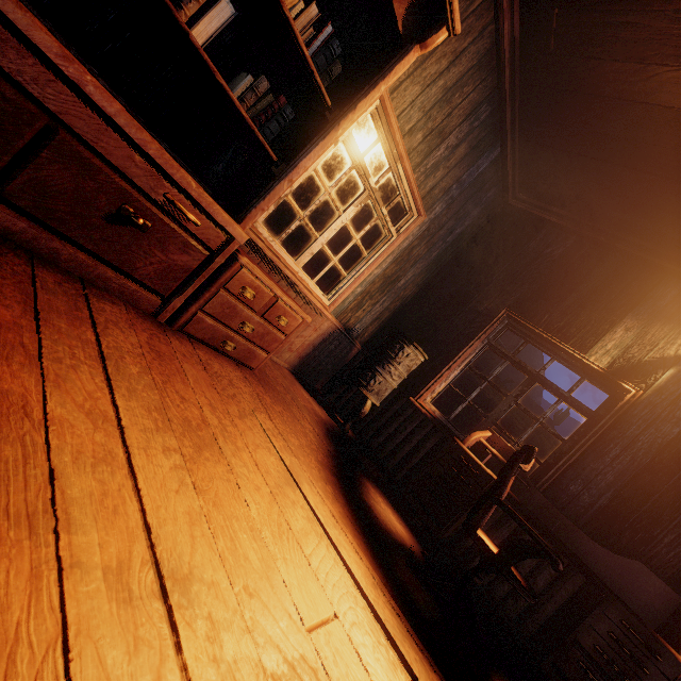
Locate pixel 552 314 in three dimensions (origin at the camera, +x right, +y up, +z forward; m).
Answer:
(2.51, 0.31, 4.03)

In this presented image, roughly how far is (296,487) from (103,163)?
190cm

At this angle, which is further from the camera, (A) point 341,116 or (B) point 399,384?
(B) point 399,384

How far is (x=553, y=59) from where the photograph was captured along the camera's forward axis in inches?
123

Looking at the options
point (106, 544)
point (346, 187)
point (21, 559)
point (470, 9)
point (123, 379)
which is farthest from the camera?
point (346, 187)

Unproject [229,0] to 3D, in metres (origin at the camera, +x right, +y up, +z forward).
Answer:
(-0.65, 1.98, 1.99)

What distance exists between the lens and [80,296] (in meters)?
1.67

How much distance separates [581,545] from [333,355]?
3177mm

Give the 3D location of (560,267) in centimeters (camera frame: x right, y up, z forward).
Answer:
(272, 90, 422)

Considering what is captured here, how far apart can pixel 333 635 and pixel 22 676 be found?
953 mm

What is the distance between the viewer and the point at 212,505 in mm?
1240

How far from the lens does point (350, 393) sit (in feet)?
15.4

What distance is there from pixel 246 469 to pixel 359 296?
2963mm

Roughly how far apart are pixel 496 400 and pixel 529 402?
3909cm

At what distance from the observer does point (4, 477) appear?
30.6 inches

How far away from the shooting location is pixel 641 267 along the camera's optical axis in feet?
12.6

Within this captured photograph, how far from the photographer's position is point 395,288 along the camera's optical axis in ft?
15.1

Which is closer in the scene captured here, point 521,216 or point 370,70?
point 370,70

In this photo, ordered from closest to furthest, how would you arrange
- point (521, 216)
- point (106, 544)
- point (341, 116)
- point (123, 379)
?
point (106, 544) → point (123, 379) → point (341, 116) → point (521, 216)

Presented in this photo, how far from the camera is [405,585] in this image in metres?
2.01

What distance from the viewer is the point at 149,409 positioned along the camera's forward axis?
1.40m

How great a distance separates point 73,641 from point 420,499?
2.96 meters

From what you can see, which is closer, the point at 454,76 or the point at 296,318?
the point at 296,318
